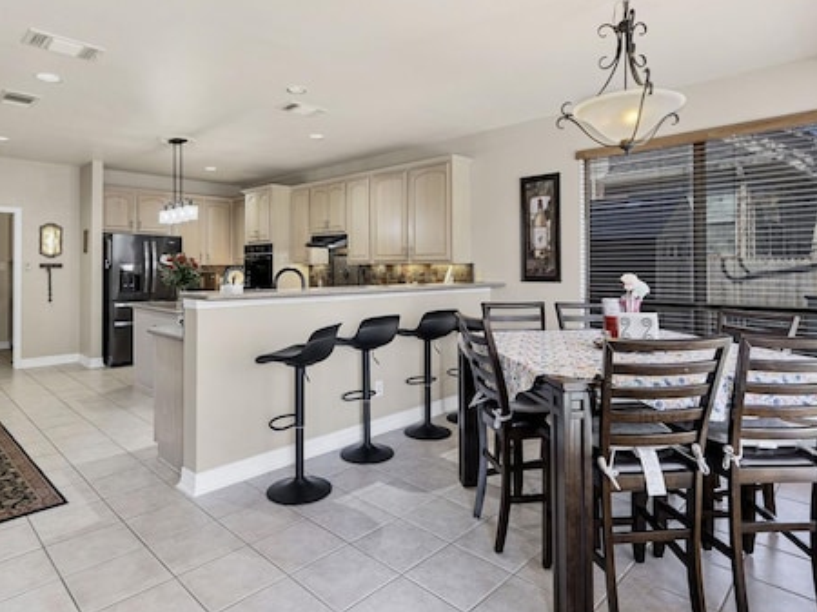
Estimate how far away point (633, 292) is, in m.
2.654
